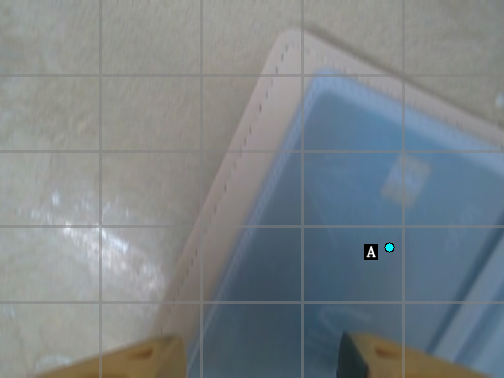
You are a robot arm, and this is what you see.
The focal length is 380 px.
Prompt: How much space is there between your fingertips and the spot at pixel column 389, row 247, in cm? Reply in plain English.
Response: From the end effector fingertips to the spot at pixel column 389, row 247 it is 4 centimetres.

